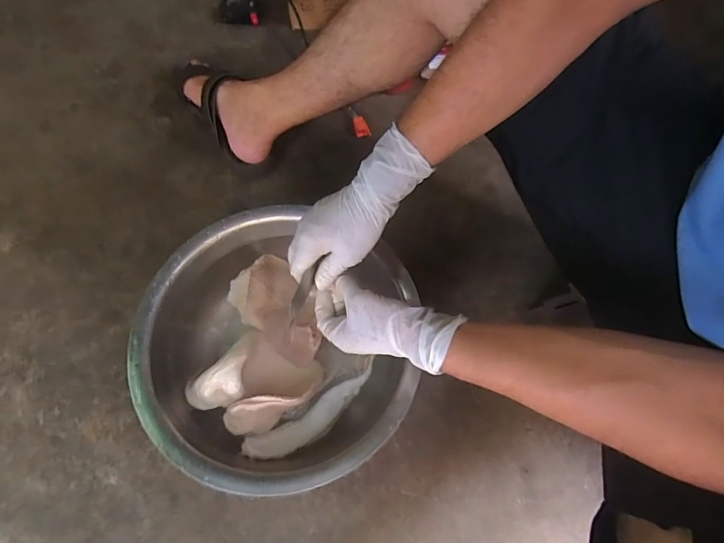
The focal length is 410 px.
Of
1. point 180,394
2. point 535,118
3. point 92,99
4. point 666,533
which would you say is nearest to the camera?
point 666,533

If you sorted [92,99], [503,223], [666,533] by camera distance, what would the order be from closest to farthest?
1. [666,533]
2. [503,223]
3. [92,99]

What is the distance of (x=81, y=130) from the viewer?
727 millimetres

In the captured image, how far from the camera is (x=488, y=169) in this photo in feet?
2.352

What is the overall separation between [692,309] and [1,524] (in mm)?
750

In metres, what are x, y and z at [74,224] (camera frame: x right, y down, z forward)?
(-0.443, -0.072, 0.643)

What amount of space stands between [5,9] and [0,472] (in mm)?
863

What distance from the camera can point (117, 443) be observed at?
525mm

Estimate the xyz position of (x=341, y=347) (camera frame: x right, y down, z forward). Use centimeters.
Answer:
(-2.1, 8.1, 43.3)

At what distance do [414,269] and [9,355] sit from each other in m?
0.572

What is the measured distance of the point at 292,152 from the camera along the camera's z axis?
714 millimetres

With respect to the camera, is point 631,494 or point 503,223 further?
point 503,223

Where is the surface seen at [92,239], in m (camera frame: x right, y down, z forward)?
(-0.407, -0.049, 0.631)

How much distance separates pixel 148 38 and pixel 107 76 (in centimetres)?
11.6

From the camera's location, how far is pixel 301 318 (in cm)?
52.5

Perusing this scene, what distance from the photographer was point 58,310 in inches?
23.51

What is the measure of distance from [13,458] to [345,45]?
0.659 m

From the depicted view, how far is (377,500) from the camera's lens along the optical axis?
51.1 cm

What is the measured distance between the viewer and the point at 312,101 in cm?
57.2

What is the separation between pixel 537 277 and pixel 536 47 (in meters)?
0.382

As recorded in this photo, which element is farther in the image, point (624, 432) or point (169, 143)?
point (169, 143)

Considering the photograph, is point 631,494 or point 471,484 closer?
point 631,494

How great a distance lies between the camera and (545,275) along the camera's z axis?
2.049 ft
